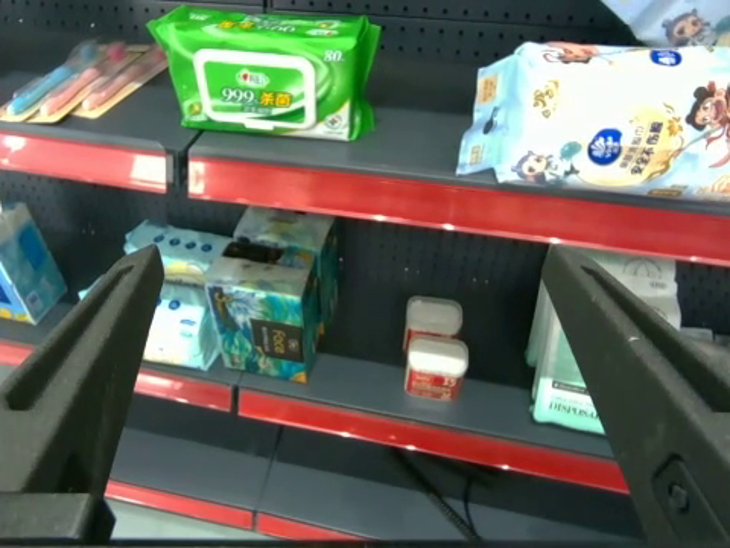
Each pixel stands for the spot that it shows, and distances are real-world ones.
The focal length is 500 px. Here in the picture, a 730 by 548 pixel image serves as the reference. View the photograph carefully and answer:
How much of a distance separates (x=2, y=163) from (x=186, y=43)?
0.245 m

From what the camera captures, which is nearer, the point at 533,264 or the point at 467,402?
the point at 467,402

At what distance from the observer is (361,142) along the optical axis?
1.611 feet

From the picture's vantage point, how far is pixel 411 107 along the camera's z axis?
0.558 m

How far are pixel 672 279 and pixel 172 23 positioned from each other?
2.301ft

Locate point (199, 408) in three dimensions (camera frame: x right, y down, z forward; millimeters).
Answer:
(-351, 289, 1031)

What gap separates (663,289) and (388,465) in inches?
22.88

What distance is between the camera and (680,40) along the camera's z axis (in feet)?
1.576

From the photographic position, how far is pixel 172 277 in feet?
2.507

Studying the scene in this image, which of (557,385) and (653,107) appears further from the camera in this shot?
(557,385)

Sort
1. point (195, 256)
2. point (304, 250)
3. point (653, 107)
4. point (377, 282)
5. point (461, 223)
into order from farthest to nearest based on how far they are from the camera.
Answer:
point (377, 282)
point (195, 256)
point (304, 250)
point (461, 223)
point (653, 107)

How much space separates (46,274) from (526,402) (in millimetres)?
771

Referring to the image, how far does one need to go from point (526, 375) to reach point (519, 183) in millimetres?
423

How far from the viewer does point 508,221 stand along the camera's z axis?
0.452 m

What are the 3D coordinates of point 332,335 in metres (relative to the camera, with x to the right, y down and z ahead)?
(-0.052, 0.100, 0.799)

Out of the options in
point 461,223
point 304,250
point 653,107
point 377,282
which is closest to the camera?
point 653,107

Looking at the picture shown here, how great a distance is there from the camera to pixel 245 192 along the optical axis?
0.467m

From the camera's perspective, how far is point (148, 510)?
101.1cm

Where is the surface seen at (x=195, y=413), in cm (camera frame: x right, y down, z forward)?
(-35.9, 29.7, 102.6)

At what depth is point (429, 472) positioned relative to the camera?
0.994 m

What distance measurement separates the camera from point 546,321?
0.731 metres

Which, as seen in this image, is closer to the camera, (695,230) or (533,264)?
(695,230)

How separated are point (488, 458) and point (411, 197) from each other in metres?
0.424
